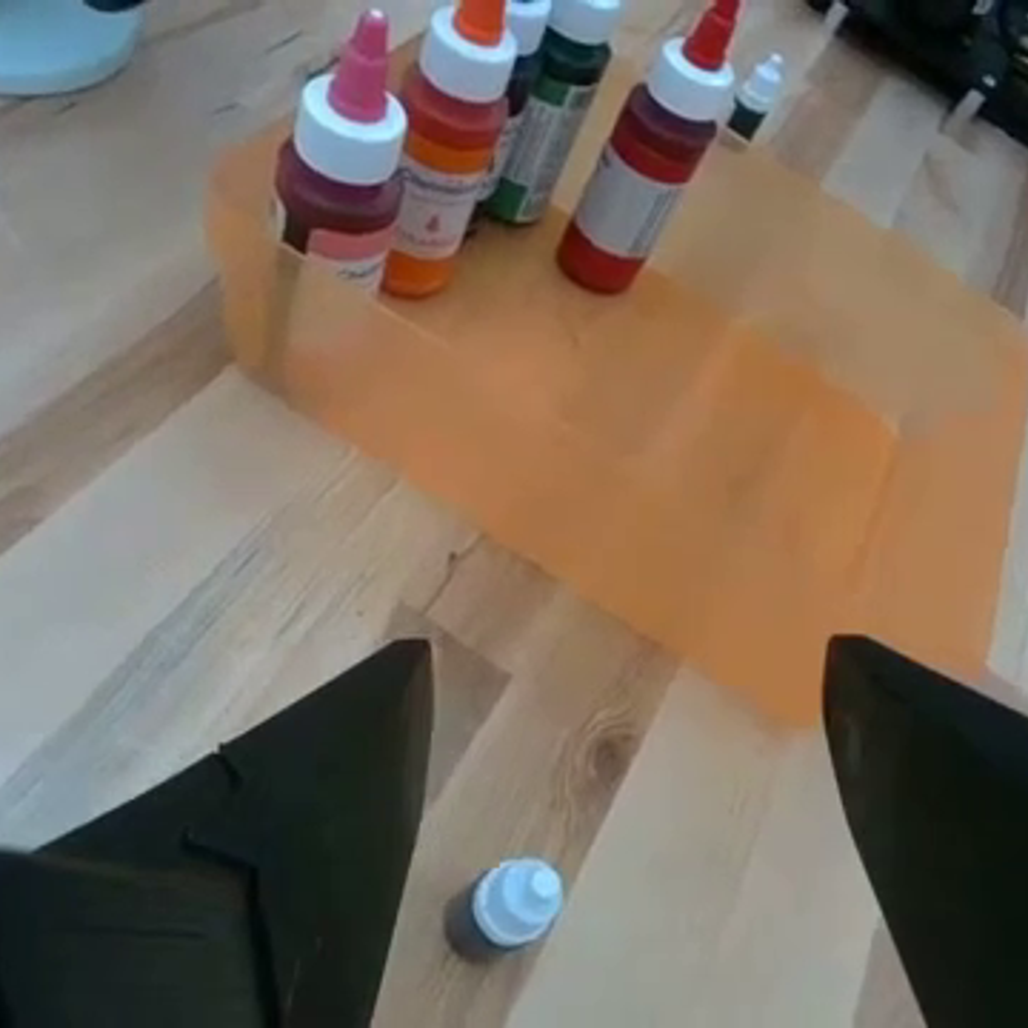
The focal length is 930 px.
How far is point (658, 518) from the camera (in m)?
0.25
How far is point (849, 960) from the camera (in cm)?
26.3
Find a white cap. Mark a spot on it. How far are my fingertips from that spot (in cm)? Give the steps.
Where the fingertips would meet: pixel (637, 685), depth ≈ 11.0 cm
White cap: pixel (518, 898), depth ≈ 20.2 cm
Forward = object depth − fingertip depth = 20.2 − 11.0 = 9.2 cm
Right of the fingertips ≈ -1.7 cm
Down from the fingertips ≈ 6.3 cm
Distance = √(forward² + right² + down²) = √(9.2² + (-1.7)² + 6.3²) = 11.3 cm
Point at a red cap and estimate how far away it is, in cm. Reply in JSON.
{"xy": [712, 58], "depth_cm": 30.4}
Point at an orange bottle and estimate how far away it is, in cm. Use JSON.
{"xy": [452, 95], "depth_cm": 27.4}
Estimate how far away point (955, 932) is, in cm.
7.7
